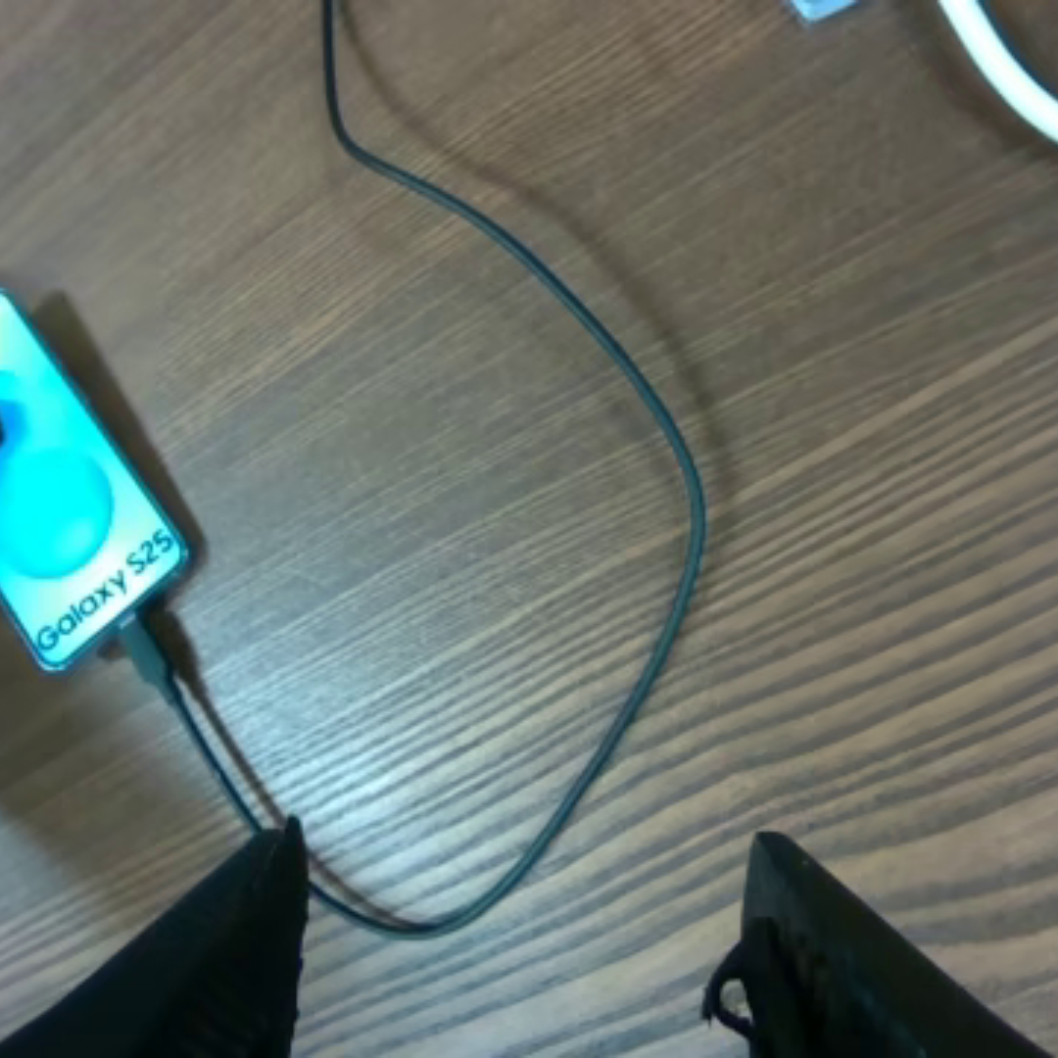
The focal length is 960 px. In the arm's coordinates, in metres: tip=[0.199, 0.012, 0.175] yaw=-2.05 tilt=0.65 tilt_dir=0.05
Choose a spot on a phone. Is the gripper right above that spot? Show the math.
Phone: pixel (77, 545)
Going straight down, the gripper lands at: (759, 728)
Offset right in the image ~ -0.243 m
Offset up in the image ~ 0.057 m
Image right, in the arm's axes = (cos(yaw), sin(yaw)) = (cos(-2.05), sin(-2.05)) = (-0.461, -0.887)
Image up, in the arm's axes = (-sin(yaw), cos(yaw)) = (0.887, -0.461)
Move = offset right * image right + offset up * image up = -0.243 * (-0.461, -0.887) + 0.057 * (0.887, -0.461) = (0.163, 0.189) m
Goal = tip + move = (0.199, 0.012) + (0.163, 0.189) = (0.362, 0.201) m
Length of the move = sqrt(0.163**2 + 0.189**2) = 0.250 m
Lined up (within 0.02 m)? 0.250 >= 0.02, so no
